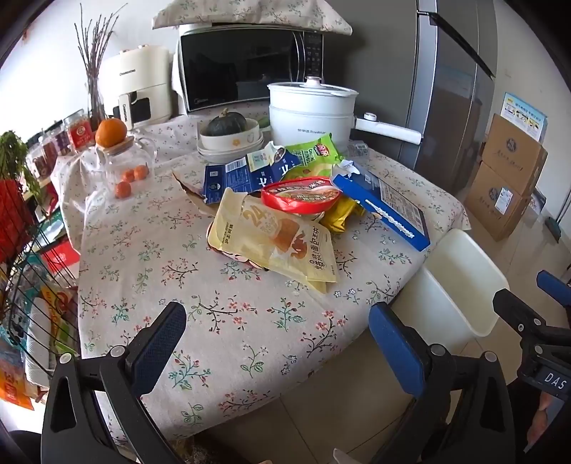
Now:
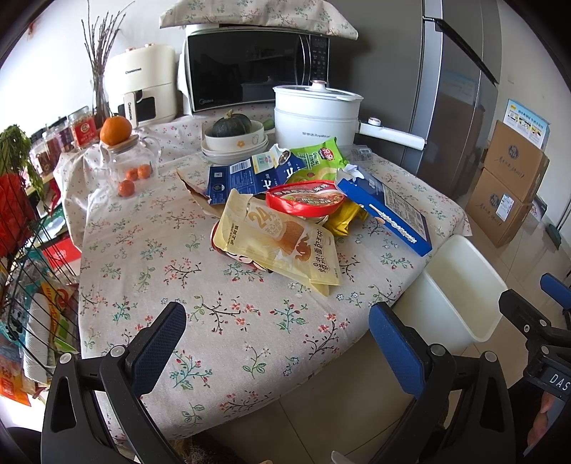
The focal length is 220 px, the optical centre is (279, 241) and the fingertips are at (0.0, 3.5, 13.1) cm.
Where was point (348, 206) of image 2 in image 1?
[344, 202]
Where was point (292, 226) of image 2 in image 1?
[288, 223]
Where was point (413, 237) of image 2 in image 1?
[411, 232]
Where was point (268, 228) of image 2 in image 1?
[263, 227]
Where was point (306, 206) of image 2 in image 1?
[301, 203]
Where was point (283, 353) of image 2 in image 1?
[281, 351]
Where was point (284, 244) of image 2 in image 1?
[280, 242]
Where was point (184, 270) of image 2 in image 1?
[181, 270]
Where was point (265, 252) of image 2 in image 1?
[261, 250]
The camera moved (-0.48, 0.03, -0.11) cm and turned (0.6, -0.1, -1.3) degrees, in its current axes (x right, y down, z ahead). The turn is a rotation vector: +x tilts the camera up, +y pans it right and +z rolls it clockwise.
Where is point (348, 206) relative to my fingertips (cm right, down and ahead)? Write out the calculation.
In image 1: (344, 202)
Lens distortion: small
Without the rotation = (344, 202) rotated by (-0.6, 0.1, 1.3) degrees = (345, 206)
Disparity in x = 345 − 348 = -3 px, too small to triangulate
Depth by eye ≈ 31.2 cm
Right of the camera ≈ 10.2 cm
Down from the camera ≈ -5.1 cm
From the fingertips = (right, down, depth) − fingertips = (10.2, -5.1, 31.2) − (0.0, 3.5, 13.1) = (10.2, -8.6, 18.1) cm
Between the fingers? no
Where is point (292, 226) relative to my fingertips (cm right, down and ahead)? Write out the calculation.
In image 1: (288, 223)
Lens distortion: small
Without the rotation = (288, 223) rotated by (-0.6, 0.1, 1.3) degrees = (289, 226)
Disparity in x = 289 − 292 = -3 px, too small to triangulate
Depth by eye ≈ 25.9 cm
Right of the camera = (x − centre x) × depth ÷ focal length = (292 − 279) × 25.9 ÷ 220 = 1.5 cm
Down from the camera = (y − centre y) × depth ÷ focal length = (226 − 241) × 25.9 ÷ 220 = -1.8 cm
From the fingertips = (right, down, depth) − fingertips = (1.5, -1.8, 25.9) − (0.0, 3.5, 13.1) = (1.5, -5.3, 12.8) cm
Between the fingers? no
